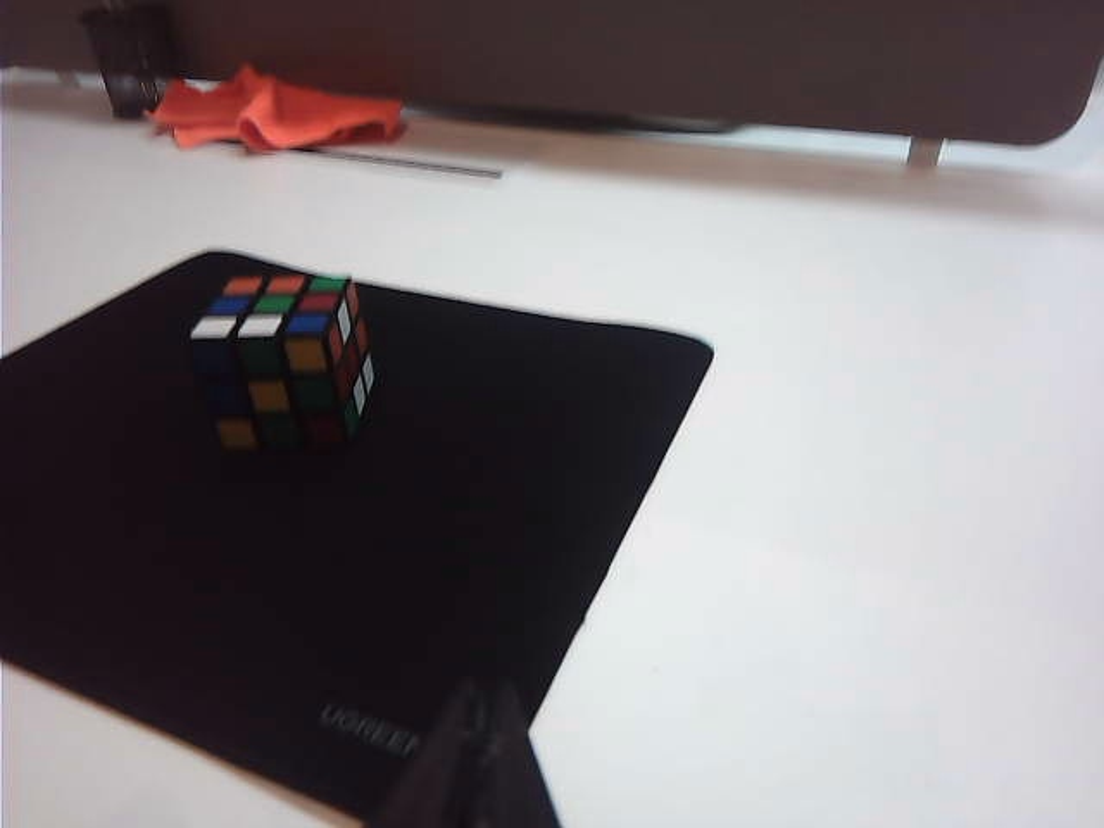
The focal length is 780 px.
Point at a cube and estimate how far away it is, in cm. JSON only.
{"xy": [282, 361], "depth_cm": 32.5}
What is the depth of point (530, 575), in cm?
28.8
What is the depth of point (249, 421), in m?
0.342
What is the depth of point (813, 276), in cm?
49.3
